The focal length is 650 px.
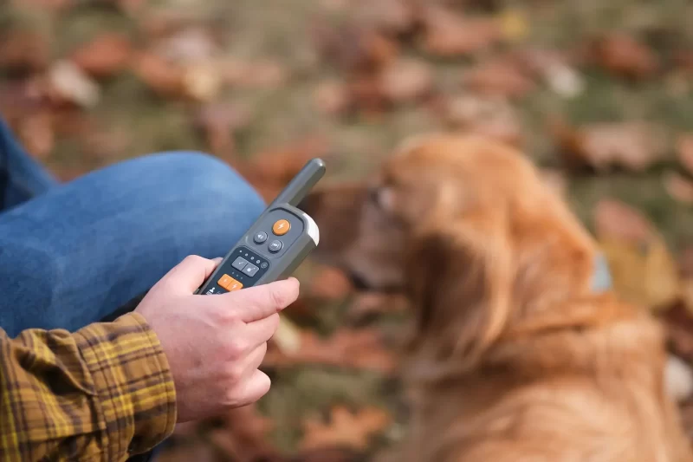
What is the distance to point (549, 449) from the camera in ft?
4.41

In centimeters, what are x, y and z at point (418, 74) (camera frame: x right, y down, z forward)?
(33, -71, 296)

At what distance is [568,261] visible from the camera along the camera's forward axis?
1486mm

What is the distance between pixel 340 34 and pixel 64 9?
1.28 metres

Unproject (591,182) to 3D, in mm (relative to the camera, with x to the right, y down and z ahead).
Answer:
(971, -192, 2594)

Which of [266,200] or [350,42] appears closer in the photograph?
[266,200]

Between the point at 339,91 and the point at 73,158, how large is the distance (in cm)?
113

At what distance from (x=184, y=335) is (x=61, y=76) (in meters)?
2.18

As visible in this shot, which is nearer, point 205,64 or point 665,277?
point 665,277

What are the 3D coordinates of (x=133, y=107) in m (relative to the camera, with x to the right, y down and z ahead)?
(-0.87, -0.50, 2.68)

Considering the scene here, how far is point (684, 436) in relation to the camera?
1.54 metres

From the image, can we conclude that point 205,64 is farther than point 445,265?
Yes

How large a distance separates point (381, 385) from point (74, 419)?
4.43ft

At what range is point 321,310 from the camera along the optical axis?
2.15m

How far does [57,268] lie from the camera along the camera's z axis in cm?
108

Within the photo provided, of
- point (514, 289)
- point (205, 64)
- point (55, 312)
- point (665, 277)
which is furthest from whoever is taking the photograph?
point (205, 64)

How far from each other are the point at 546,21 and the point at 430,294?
219cm

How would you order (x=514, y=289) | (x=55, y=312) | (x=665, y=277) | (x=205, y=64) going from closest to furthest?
(x=55, y=312) → (x=514, y=289) → (x=665, y=277) → (x=205, y=64)

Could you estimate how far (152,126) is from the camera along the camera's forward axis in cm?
261

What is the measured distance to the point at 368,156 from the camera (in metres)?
2.64

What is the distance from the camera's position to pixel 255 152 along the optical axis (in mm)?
2570

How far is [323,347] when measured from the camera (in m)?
2.05

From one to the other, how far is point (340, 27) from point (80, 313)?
7.65 ft
